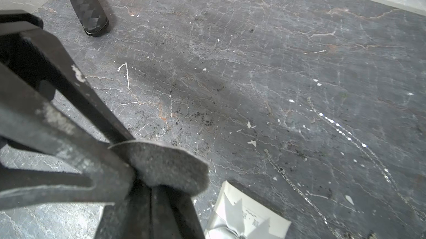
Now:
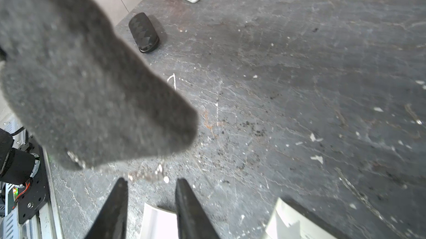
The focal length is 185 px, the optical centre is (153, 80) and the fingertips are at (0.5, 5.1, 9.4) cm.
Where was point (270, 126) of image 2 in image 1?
[217, 116]
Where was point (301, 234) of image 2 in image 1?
[243, 209]
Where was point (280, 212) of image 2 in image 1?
[227, 193]
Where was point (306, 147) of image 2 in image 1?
[244, 134]
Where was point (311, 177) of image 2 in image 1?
[247, 159]
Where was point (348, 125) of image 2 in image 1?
[272, 113]
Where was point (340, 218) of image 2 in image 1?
[267, 189]
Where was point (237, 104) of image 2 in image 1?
[189, 95]
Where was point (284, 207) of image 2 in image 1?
[230, 188]
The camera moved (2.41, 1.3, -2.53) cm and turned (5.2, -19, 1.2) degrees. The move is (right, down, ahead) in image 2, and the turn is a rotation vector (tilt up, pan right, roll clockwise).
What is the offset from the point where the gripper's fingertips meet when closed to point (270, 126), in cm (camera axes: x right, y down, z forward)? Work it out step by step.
Match in image 1: (217, 116)
Lens distortion: small
With the camera's turn undone = (217, 116) rotated by (-5.2, 19, -1.2) degrees = (302, 141)
Parallax in x = 302 - 270 = 32 px
Pixels from centre = 302 - 153 = 149 px
Depth = (focal length * move right - pixels from centre * move ahead) / parallax = (185 * 2.41 - 149 * (-2.53)) / 32 = (445.85 - (-376.97)) / 32 = 822.82 / 32 = 25.7 cm
Right of the camera ≈ 16.3 cm
Down from the camera ≈ 5.9 cm
From the fingertips = (right, down, depth) - fingertips = (16.3, 5.9, 25.7) - (0.5, 5.1, 9.4) = (15.8, 0.8, 16.3) cm
Between the fingers? no
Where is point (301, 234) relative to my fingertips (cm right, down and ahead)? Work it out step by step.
Match in image 1: (243, 209)
Lens distortion: small
With the camera's turn undone = (243, 209) rotated by (-5.2, 19, -1.2) degrees = (356, 276)
Parallax in x = 356 - 301 = 55 px
Pixels from centre = 356 - 153 = 203 px
Depth = (focal length * move right - pixels from centre * move ahead) / parallax = (185 * 2.41 - 203 * (-2.53)) / 55 = (445.85 - (-513.59)) / 55 = 959.44 / 55 = 17.4 cm
Right of the camera ≈ 13.9 cm
Down from the camera ≈ 13.5 cm
From the fingertips = (right, down, depth) - fingertips = (13.9, 13.5, 17.4) - (0.5, 5.1, 9.4) = (13.4, 8.4, 8.0) cm
Between the fingers? no
